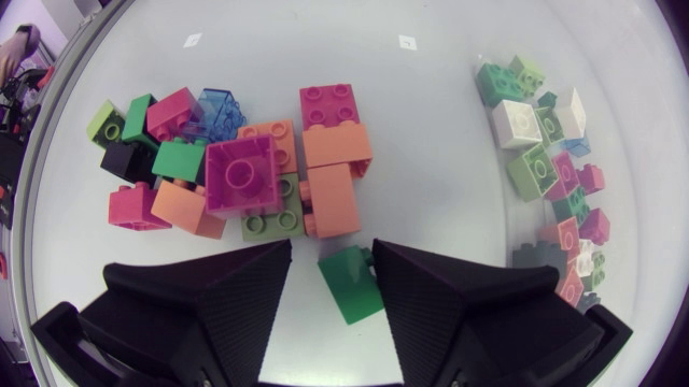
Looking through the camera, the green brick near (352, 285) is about 11.2 cm away.
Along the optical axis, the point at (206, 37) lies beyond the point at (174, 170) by 7.1 cm.
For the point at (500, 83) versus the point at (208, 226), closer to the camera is the point at (208, 226).
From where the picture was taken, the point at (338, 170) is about 11.0 cm away.
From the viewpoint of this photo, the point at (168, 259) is 12.2 cm away.
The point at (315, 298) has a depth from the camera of 12.2 cm.
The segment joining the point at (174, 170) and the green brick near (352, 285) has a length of 10.7 cm.
